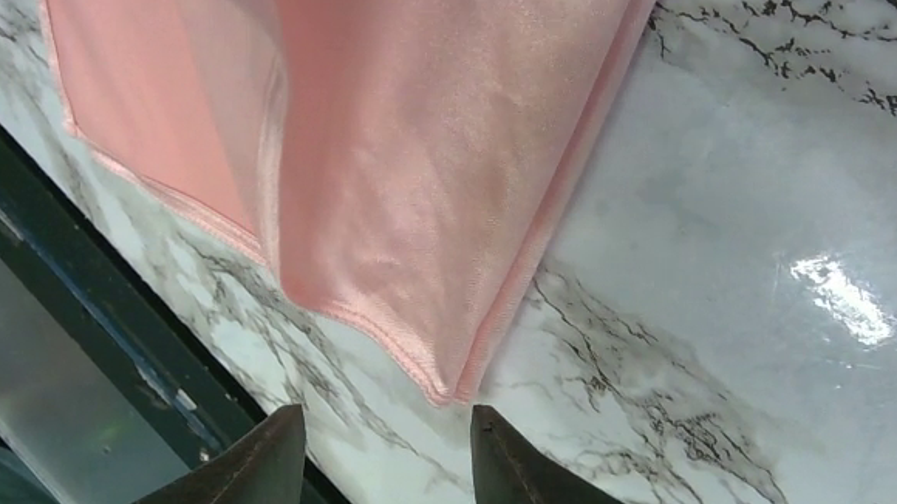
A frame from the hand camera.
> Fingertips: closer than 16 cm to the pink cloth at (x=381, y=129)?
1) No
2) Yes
2) Yes
